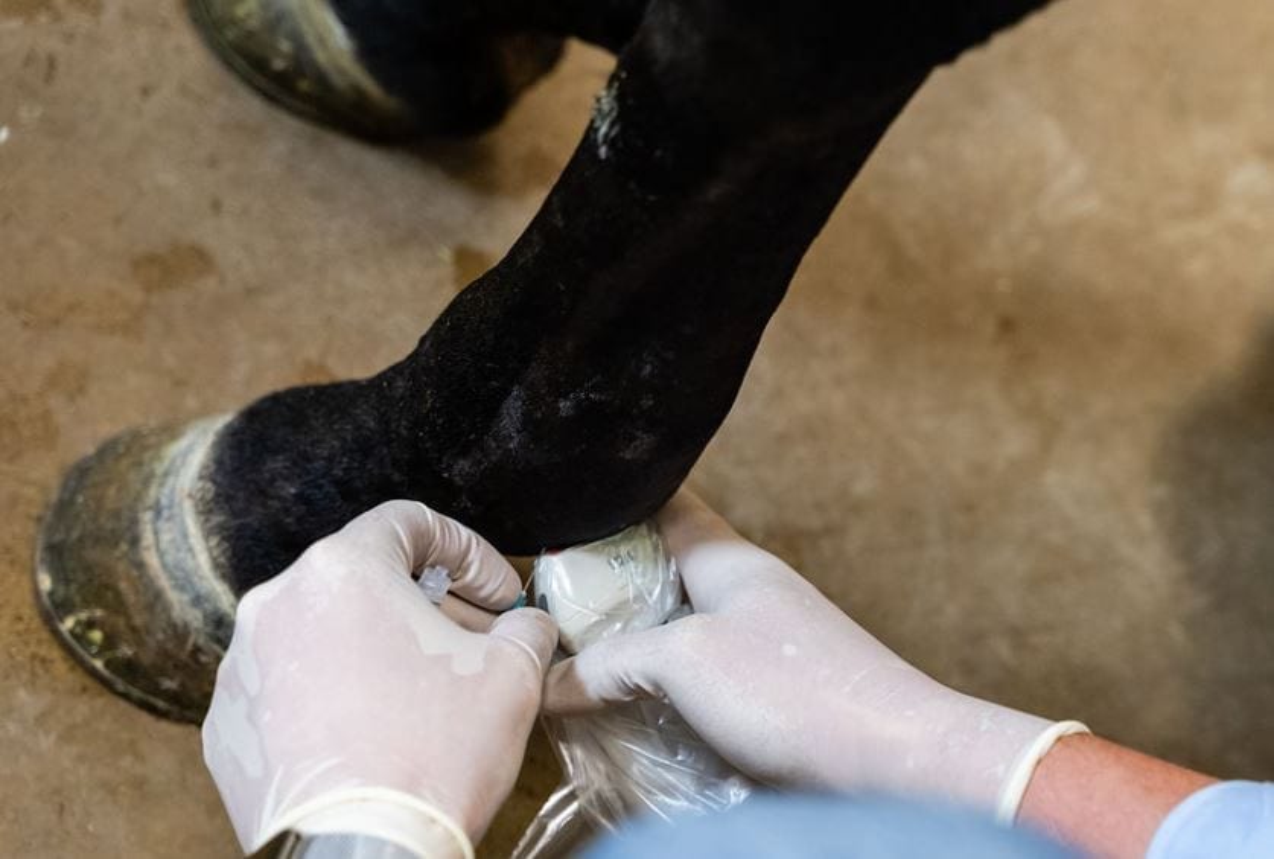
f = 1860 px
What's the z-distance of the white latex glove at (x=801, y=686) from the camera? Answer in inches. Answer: 27.3in
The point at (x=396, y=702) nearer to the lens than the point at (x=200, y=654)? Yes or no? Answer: yes
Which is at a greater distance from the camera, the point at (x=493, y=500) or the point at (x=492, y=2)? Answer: the point at (x=492, y=2)
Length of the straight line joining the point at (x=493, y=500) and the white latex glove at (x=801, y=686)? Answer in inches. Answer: 5.6in
